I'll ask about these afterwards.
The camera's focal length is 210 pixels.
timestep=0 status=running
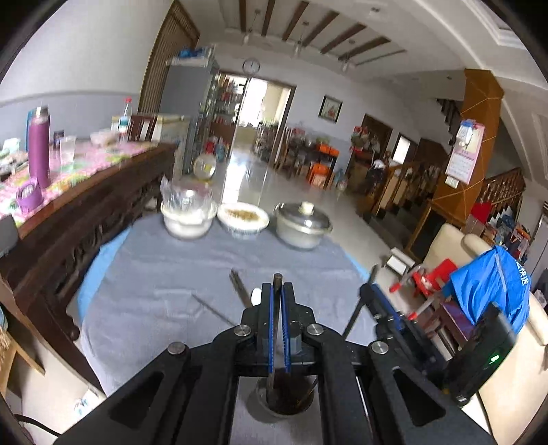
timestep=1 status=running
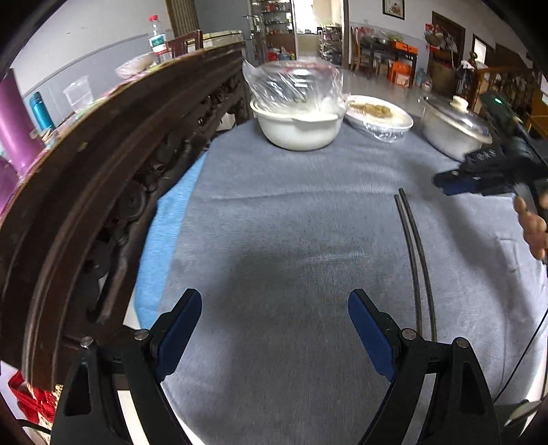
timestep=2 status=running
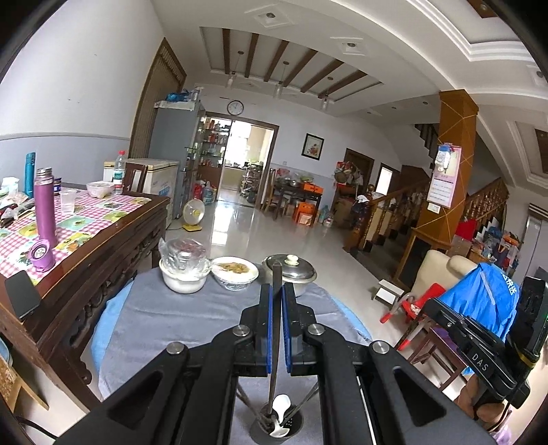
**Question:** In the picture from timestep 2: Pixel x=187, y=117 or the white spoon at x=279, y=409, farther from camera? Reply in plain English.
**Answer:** Of pixel x=187, y=117 and the white spoon at x=279, y=409, the more remote from the camera is pixel x=187, y=117.

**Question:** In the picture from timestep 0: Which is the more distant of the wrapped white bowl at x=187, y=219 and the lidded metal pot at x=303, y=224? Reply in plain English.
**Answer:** Of the wrapped white bowl at x=187, y=219 and the lidded metal pot at x=303, y=224, the one with the larger depth is the lidded metal pot.

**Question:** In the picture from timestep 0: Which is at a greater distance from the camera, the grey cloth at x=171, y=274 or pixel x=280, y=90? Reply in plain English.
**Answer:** Between the grey cloth at x=171, y=274 and pixel x=280, y=90, the object deeper in the scene is pixel x=280, y=90.

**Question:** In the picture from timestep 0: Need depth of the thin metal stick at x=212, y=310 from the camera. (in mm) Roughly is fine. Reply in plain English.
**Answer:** The picture puts the thin metal stick at x=212, y=310 at a depth of 416 millimeters.

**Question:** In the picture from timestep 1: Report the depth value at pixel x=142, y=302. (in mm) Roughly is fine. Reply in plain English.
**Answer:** Along the camera's viewing axis, pixel x=142, y=302 is 222 millimeters out.

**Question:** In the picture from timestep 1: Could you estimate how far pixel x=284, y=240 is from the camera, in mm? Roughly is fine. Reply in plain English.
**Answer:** The distance from the camera to pixel x=284, y=240 is 258 millimeters.

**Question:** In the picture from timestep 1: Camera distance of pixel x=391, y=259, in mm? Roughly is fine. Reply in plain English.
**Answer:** The camera sees pixel x=391, y=259 at a depth of 229 millimeters.

